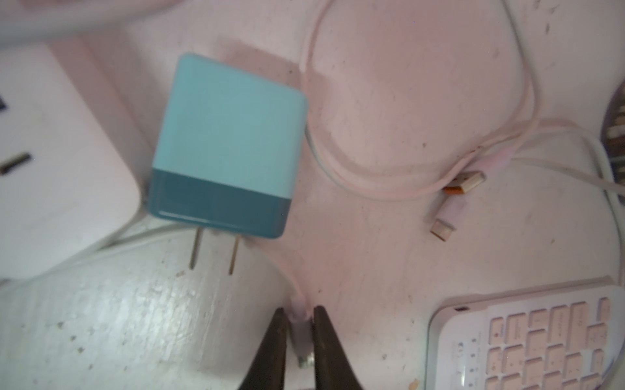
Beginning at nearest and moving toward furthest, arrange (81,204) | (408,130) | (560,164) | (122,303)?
(81,204) → (122,303) → (408,130) → (560,164)

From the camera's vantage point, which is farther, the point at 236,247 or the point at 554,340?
the point at 554,340

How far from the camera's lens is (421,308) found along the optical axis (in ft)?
0.375

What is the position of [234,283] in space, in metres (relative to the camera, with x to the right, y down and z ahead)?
(-0.029, 0.035, 0.092)

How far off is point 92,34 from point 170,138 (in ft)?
0.167

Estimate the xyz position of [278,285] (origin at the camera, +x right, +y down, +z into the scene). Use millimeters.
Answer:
(-11, 37, 96)

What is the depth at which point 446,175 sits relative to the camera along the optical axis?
0.356 feet

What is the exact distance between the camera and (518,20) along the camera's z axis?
0.111 meters

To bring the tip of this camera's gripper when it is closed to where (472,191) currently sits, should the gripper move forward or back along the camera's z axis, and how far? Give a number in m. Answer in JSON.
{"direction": "forward", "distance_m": 0.019}

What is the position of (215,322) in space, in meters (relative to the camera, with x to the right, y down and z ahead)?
(-0.036, 0.050, 0.092)

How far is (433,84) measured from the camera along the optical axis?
10.4 centimetres

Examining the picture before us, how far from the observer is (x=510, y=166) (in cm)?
11.9

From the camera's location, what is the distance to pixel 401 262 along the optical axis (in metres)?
0.109

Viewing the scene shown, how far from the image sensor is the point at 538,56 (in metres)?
0.116

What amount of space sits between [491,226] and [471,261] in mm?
21

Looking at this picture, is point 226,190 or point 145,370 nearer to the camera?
point 226,190

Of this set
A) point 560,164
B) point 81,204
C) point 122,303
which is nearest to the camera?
point 81,204

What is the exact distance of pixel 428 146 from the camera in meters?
0.106

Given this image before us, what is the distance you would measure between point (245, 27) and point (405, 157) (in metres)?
0.086

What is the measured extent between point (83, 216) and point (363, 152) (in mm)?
100

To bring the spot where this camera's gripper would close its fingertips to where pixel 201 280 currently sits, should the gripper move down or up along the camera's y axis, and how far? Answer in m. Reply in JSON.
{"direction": "up", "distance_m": 0.018}

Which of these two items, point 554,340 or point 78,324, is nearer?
point 78,324

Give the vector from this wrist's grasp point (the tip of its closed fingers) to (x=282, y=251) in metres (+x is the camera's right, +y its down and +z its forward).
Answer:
(-0.009, -0.027, 0.000)

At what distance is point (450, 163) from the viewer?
0.110m

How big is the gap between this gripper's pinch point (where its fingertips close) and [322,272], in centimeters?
2.0

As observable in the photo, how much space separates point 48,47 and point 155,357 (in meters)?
0.108

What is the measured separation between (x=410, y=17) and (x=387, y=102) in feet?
0.122
